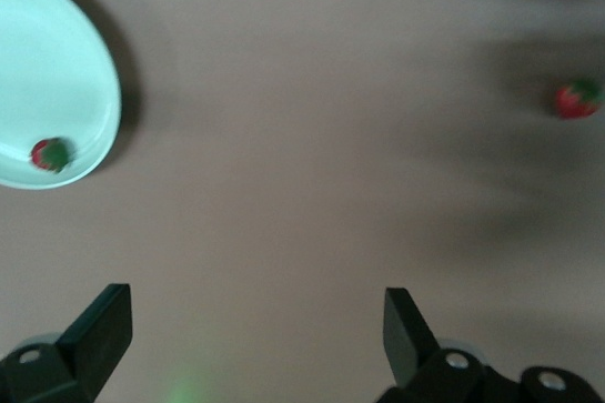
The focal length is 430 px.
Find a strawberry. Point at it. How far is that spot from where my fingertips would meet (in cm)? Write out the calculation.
Where the fingertips would meet: pixel (258, 311), depth ≈ 16.4 cm
Strawberry: pixel (578, 99), depth ≈ 33.7 cm
Forward = object depth - fingertip depth = 33.7 - 16.4 = 17.3 cm
Right of the fingertips ≈ 24.2 cm
Down from the fingertips ≈ -10.1 cm
Distance = √(forward² + right² + down²) = √(17.3² + 24.2² + (-10.1)²) = 31.4 cm
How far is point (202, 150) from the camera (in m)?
0.402
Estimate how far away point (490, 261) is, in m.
0.431
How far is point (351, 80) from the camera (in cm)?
36.5
